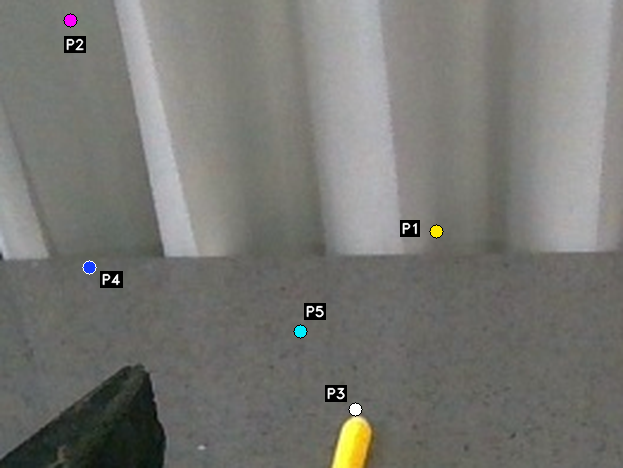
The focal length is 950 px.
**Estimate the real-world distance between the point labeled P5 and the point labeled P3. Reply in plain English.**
Straight line: 3.4 inches.

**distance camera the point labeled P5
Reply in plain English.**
That's 23.7 inches.

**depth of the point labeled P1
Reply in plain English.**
The point labeled P1 sits about 27.6 inches away.

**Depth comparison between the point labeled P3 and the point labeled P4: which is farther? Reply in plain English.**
Farther: the point labeled P4

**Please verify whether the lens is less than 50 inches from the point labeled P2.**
yes

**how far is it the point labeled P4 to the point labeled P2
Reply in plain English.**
6.7 inches

